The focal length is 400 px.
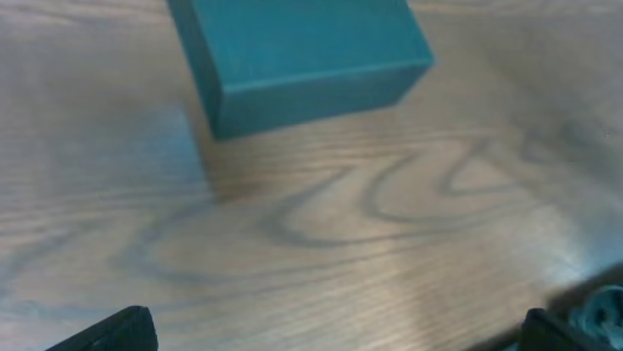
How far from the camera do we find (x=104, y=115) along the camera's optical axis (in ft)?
1.10

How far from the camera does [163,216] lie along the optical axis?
0.32 m

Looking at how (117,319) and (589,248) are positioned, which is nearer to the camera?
(117,319)

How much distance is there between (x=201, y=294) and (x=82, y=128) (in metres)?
0.16

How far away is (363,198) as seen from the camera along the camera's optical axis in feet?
1.25

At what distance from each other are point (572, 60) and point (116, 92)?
609 millimetres

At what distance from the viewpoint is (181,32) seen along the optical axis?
0.37m

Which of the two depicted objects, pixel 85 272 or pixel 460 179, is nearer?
pixel 85 272

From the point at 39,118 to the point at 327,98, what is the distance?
0.23m

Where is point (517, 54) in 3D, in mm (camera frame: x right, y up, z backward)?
(286, 168, -535)

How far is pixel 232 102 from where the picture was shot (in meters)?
0.30

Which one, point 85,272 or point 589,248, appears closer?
point 85,272

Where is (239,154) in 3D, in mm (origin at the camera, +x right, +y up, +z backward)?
(-64, 19, -359)

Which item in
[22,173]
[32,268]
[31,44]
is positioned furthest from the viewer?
[31,44]

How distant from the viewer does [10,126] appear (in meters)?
0.31

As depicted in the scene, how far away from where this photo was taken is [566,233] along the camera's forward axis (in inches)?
17.42

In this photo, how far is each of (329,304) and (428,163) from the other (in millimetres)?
185

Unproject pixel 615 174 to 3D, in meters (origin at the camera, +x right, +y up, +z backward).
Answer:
(0.411, 0.001, -0.508)

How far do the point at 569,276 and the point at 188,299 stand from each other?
1.320 ft

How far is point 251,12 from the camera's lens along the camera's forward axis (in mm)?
313

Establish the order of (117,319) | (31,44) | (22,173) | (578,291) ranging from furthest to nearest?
1. (578,291)
2. (31,44)
3. (22,173)
4. (117,319)

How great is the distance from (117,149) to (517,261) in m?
0.40

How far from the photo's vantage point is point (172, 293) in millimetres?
302
